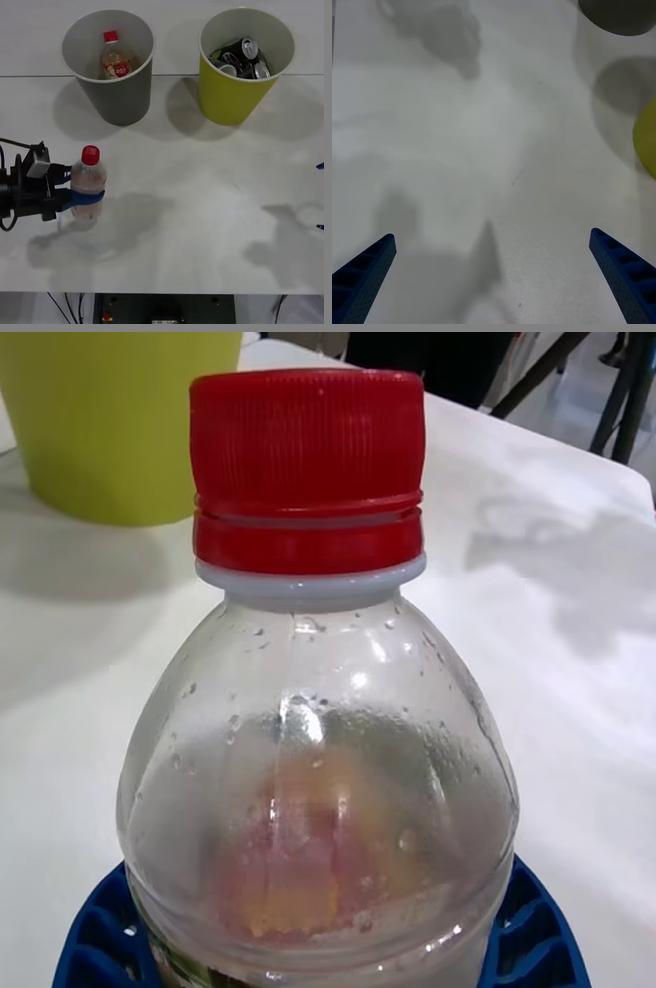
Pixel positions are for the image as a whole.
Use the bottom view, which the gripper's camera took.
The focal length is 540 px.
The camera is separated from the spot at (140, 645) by 0.342 metres.
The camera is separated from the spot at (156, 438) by 0.376 metres.
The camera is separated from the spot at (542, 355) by 1.234 metres.
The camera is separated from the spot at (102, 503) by 0.408 metres.
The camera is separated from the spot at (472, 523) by 0.546 metres.
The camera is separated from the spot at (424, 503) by 0.554 metres.
